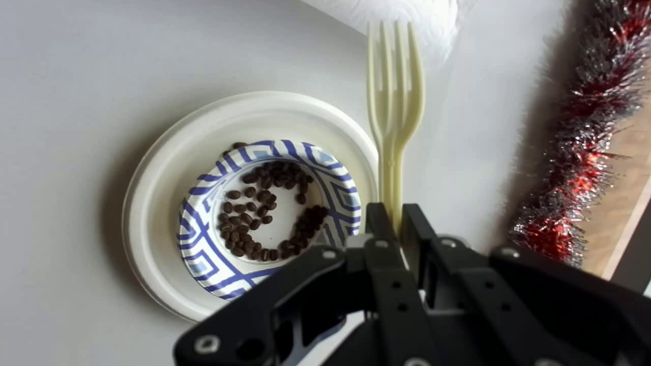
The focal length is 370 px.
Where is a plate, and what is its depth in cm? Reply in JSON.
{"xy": [147, 218], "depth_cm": 27.7}
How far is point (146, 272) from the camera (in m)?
0.29
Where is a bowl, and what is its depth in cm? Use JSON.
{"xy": [339, 197], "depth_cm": 32.2}
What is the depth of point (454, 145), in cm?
38.1
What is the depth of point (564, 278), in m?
0.11
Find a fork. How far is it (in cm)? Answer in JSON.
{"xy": [391, 145], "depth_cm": 17.5}
